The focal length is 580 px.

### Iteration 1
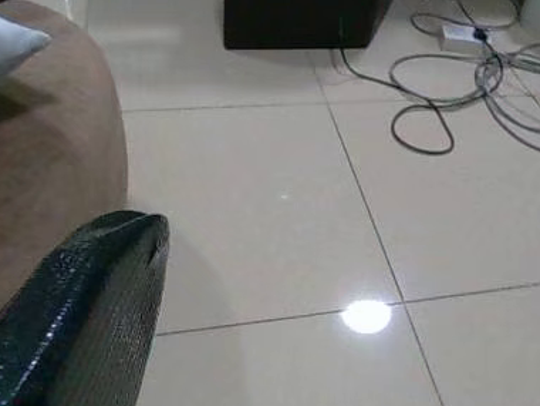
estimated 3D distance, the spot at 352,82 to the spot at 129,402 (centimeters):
133.6
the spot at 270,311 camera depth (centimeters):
94.8

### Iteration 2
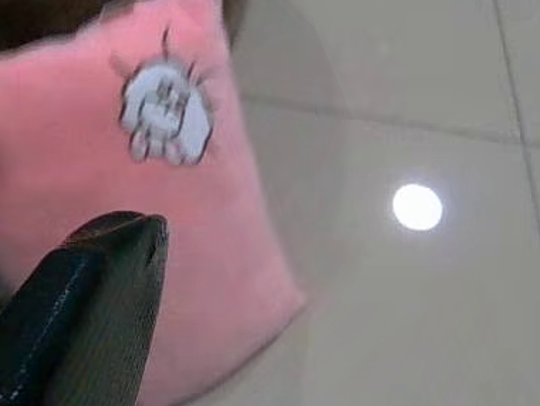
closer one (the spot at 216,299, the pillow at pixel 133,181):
pillow at pixel 133,181

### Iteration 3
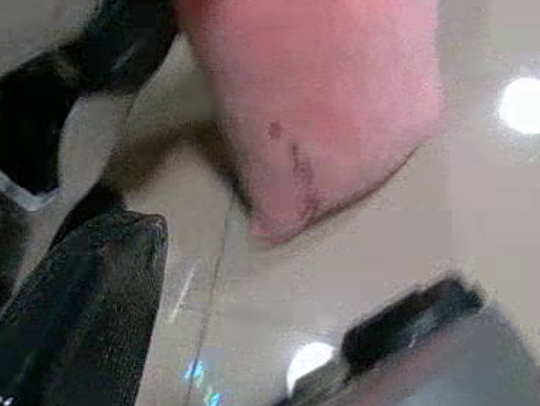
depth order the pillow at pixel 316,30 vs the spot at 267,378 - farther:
spot at 267,378
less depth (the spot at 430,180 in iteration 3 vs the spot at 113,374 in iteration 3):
spot at 113,374 in iteration 3
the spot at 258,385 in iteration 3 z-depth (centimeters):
60.7
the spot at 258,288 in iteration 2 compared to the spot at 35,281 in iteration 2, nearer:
spot at 35,281 in iteration 2
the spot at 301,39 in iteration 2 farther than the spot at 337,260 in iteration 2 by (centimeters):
18.4
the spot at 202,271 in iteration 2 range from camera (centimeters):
50.4
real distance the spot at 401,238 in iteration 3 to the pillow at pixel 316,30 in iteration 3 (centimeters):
27.5
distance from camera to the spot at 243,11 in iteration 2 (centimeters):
90.1
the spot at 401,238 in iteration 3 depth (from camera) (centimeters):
63.4
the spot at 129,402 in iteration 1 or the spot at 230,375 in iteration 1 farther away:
spot at 230,375 in iteration 1
